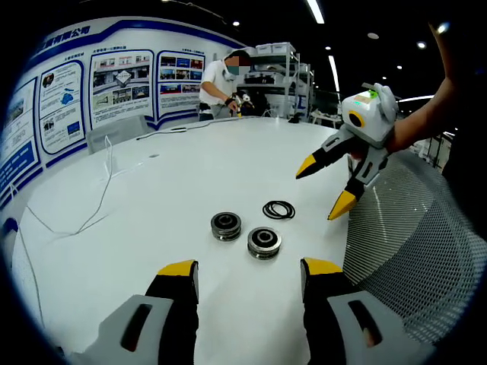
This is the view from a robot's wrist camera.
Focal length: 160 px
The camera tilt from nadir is 61°.
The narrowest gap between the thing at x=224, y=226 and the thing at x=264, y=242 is 1.9 cm.
